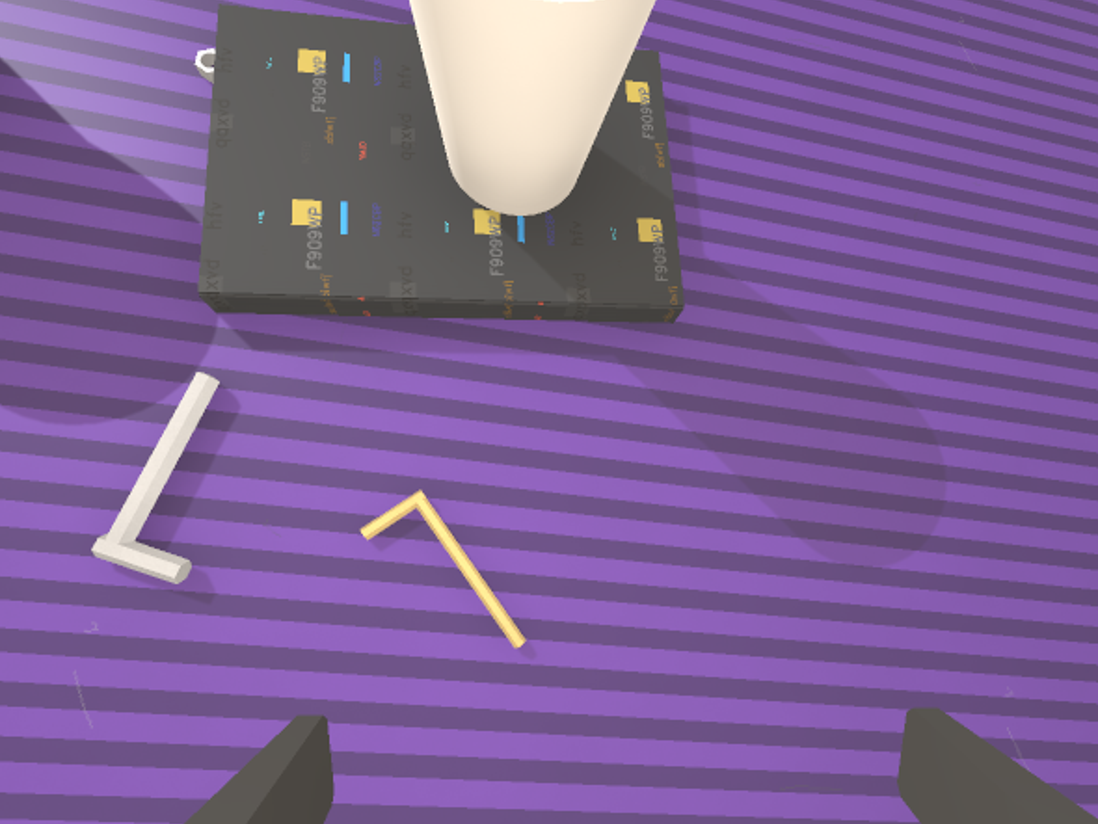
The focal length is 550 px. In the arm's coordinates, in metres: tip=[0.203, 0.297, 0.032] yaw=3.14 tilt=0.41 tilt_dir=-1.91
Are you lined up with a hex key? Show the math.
Hex key: at (455, 555)
Spot straight below the gripper: (547, 665)
Error right in the picture ~ -0.032 m
Error up in the picture ~ 0.038 m
Picture right, in the arm's axes = (cos(yaw), sin(yaw)) = (cos(3.14), sin(3.14)) = (-1.000, 0.002)
Picture up, in the arm's axes = (-sin(yaw), cos(yaw)) = (-0.002, -1.000)
Move = error right * picture right + error up * picture up = -0.032 * (-1.000, 0.002) + 0.038 * (-0.002, -1.000) = (0.032, -0.038) m
Goal = tip + move = (0.203, 0.297) + (0.032, -0.038) = (0.235, 0.259) m
Length of the move = sqrt(0.032**2 + (-0.038)**2) = 0.050 m
Lined up (within 0.02 m)? 0.050 >= 0.02, so no
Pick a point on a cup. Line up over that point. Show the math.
Cup: at (525, 73)
Spot straight below the gripper: (547, 665)
Error right in the picture ~ -0.015 m
Error up in the picture ~ 0.156 m
Picture right, in the arm's axes = (cos(yaw), sin(yaw)) = (cos(3.14), sin(3.14)) = (-1.000, 0.002)
Picture up, in the arm's axes = (-sin(yaw), cos(yaw)) = (-0.002, -1.000)
Move = error right * picture right + error up * picture up = -0.015 * (-1.000, 0.002) + 0.156 * (-0.002, -1.000) = (0.015, -0.156) m
Goal = tip + move = (0.203, 0.297) + (0.015, -0.156) = (0.218, 0.141) m
Length of the move = sqrt(0.015**2 + (-0.156)**2) = 0.157 m
Lined up to begin with (within 0.02 m)? 0.157 >= 0.02, so no
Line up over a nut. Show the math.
Nut: at (205, 62)
Spot straight below the gripper: (547, 665)
Error right in the picture ~ -0.131 m
Error up in the picture ~ 0.225 m
Picture right, in the arm's axes = (cos(yaw), sin(yaw)) = (cos(3.14), sin(3.14)) = (-1.000, 0.002)
Picture up, in the arm's axes = (-sin(yaw), cos(yaw)) = (-0.002, -1.000)
Move = error right * picture right + error up * picture up = -0.131 * (-1.000, 0.002) + 0.225 * (-0.002, -1.000) = (0.131, -0.225) m
Goal = tip + move = (0.203, 0.297) + (0.131, -0.225) = (0.334, 0.072) m
Length of the move = sqrt(0.131**2 + (-0.225)**2) = 0.260 m
Lined up to begin with (within 0.02 m)? 0.260 >= 0.02, so no
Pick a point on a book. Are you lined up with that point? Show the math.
Book: at (389, 203)
Spot straight below the gripper: (547, 665)
Error right in the picture ~ -0.058 m
Error up in the picture ~ 0.165 m
Picture right, in the arm's axes = (cos(yaw), sin(yaw)) = (cos(3.14), sin(3.14)) = (-1.000, 0.002)
Picture up, in the arm's axes = (-sin(yaw), cos(yaw)) = (-0.002, -1.000)
Move = error right * picture right + error up * picture up = -0.058 * (-1.000, 0.002) + 0.165 * (-0.002, -1.000) = (0.058, -0.165) m
Goal = tip + move = (0.203, 0.297) + (0.058, -0.165) = (0.261, 0.132) m
Length of the move = sqrt(0.058**2 + (-0.165)**2) = 0.175 m
Lined up (within 0.02 m)? 0.175 >= 0.02, so no
